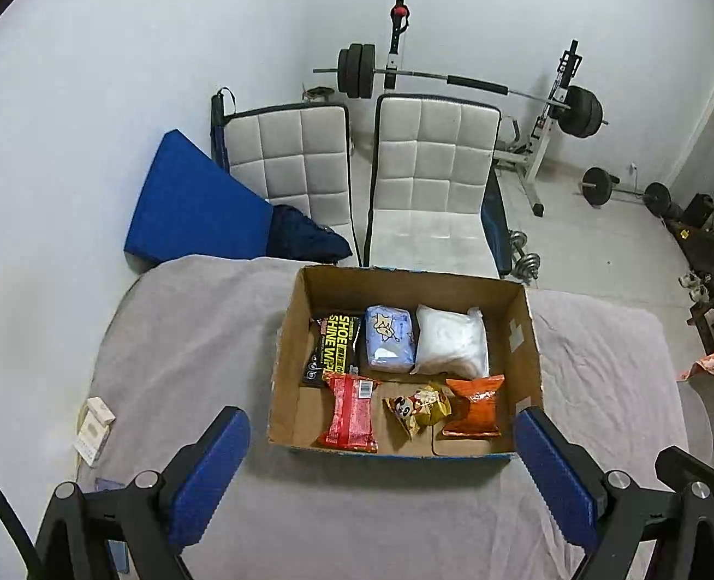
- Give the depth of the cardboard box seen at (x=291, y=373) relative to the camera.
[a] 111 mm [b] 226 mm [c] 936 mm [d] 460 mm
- [d] 460 mm
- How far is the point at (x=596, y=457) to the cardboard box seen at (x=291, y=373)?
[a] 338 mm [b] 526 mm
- [b] 526 mm
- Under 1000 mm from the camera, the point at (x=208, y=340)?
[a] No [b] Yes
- [b] Yes
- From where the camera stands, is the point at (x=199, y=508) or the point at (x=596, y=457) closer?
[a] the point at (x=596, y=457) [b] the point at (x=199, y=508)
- [b] the point at (x=199, y=508)
